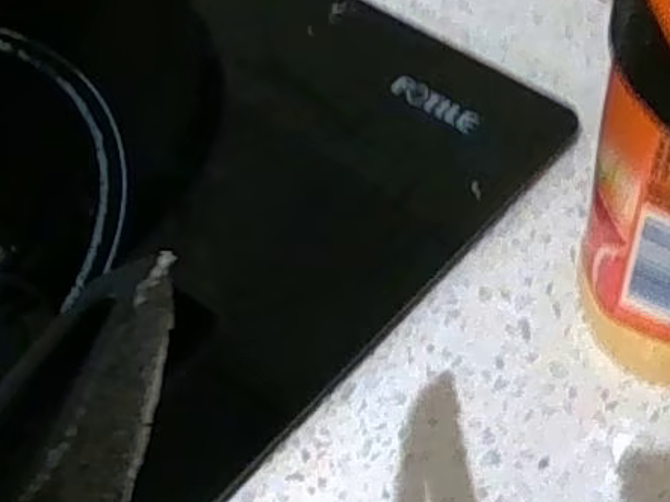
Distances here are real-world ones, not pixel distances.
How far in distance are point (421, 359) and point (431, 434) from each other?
0.071 feet

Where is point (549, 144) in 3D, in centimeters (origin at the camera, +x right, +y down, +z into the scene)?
(6.4, -3.1, 29.4)

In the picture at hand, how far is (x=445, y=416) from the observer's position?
247 mm

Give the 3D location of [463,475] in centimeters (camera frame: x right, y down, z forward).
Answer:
(3.2, 5.5, 23.7)

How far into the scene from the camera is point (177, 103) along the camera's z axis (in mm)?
319

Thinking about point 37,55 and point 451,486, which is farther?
point 37,55

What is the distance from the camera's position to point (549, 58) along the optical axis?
1.045 feet

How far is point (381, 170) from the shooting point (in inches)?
11.57

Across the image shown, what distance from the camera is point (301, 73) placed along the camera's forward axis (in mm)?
322

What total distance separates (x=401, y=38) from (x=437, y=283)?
0.097 meters

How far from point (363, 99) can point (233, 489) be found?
0.437 ft

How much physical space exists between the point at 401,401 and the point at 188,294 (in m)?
0.068

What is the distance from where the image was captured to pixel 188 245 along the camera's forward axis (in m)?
0.285

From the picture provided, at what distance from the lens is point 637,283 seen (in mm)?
225

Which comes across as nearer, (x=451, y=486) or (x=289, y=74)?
(x=451, y=486)

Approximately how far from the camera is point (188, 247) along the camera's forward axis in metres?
0.284
